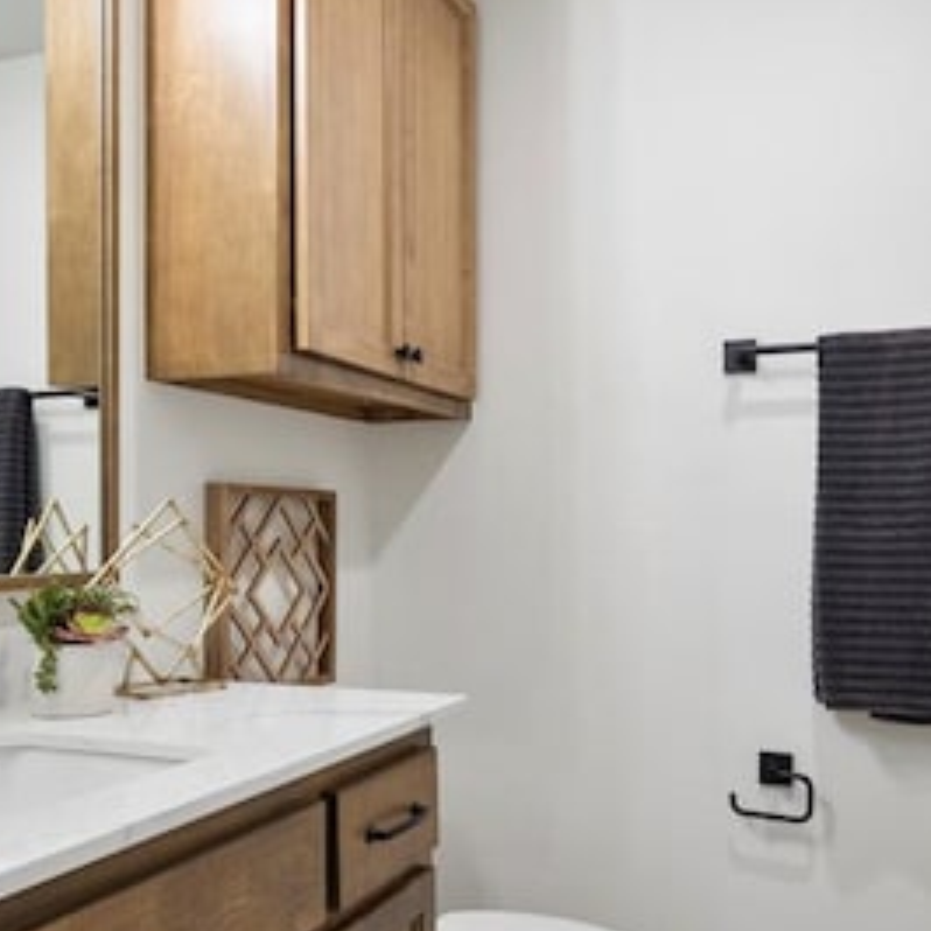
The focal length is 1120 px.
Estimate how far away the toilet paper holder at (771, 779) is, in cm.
224.2
